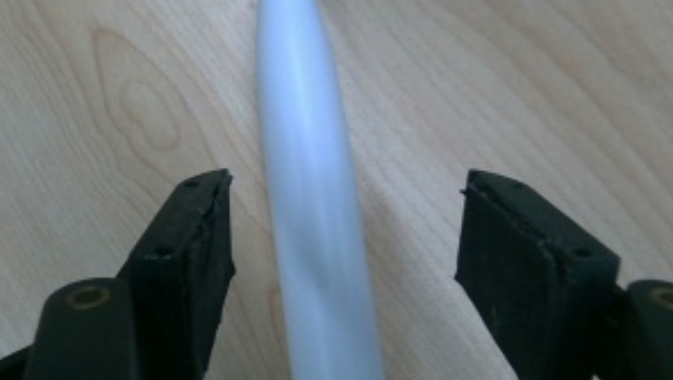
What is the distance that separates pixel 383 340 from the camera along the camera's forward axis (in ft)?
0.496

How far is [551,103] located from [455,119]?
3.1 cm

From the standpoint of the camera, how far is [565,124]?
160mm

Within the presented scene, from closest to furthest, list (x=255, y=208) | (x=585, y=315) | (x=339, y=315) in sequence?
(x=585, y=315)
(x=339, y=315)
(x=255, y=208)

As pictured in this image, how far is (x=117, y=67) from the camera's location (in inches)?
5.83

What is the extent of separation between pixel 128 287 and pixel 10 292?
10.3cm

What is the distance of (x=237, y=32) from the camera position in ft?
0.498

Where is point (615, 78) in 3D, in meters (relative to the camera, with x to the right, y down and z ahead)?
(0.088, -0.036, 0.162)

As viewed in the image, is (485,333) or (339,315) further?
(485,333)

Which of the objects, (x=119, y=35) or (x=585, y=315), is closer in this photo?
(x=585, y=315)

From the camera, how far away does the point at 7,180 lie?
144mm

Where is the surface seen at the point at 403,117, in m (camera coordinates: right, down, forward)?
(0.021, -0.023, 0.155)

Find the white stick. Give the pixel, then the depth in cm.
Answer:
[312,233], 13.1 cm

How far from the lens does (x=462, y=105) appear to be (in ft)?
0.515

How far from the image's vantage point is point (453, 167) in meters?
0.156

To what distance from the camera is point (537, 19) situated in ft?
0.527

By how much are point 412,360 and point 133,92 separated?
0.118 meters
